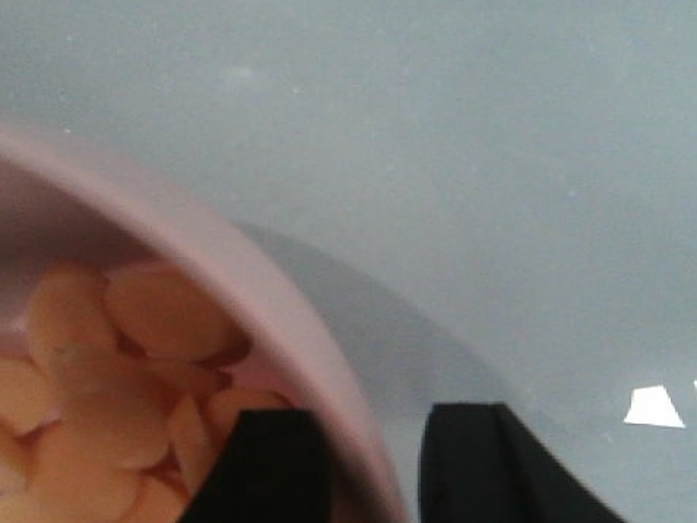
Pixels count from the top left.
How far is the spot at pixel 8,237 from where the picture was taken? 140 millimeters.
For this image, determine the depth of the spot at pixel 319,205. 139 millimeters.
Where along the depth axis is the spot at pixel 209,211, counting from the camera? 142 millimeters.
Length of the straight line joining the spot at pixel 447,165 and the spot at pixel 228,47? 46 millimeters.
